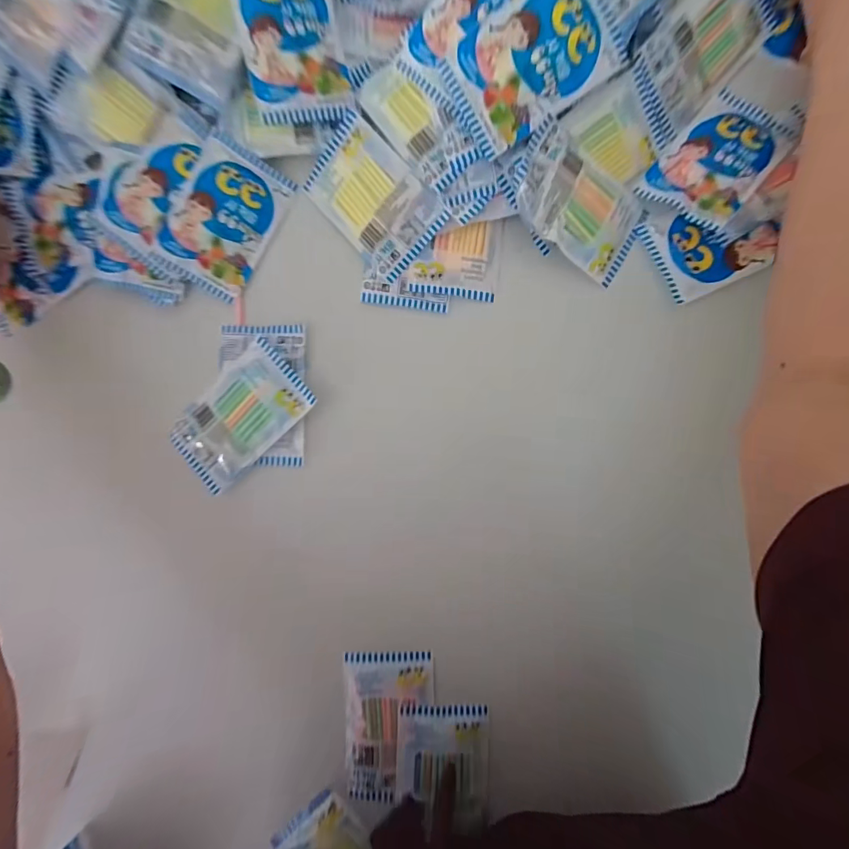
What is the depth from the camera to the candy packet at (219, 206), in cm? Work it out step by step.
Edge pixels: (257, 159), (189, 279)
True span parallel to the image plane ~ 10.0 cm
Span in pixels = sqrt((257 - 189)**2 + (279 - 159)**2) = 138 px
Focal length ~ 430 px
Depth = focal length * true span / span in pixels = 430 * 10.0 / 138 = 31.2 cm
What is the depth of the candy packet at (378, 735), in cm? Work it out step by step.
Edge pixels: (387, 651), (387, 803)
True span parallel to the image plane ~ 11.0 cm
Span in pixels = 803 - 651 = 152 px
Depth = focal length * true span / span in pixels = 430 * 11.0 / 152 = 31.1 cm
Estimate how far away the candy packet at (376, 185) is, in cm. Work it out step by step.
Edge pixels: (325, 146), (424, 249)
True span parallel to the image plane ~ 10.2 cm
Span in pixels = sqrt((424 - 325)**2 + (249 - 146)**2) = 143 px
Depth = focal length * true span / span in pixels = 430 * 10.2 / 143 = 30.7 cm
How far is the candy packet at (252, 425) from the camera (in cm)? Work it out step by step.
Edge pixels: (188, 465), (291, 365)
True span parallel to the image plane ~ 10.5 cm
Span in pixels = sqrt((291 - 188)**2 + (465 - 365)**2) = 144 px
Depth = focal length * true span / span in pixels = 430 * 10.5 / 144 = 31.4 cm
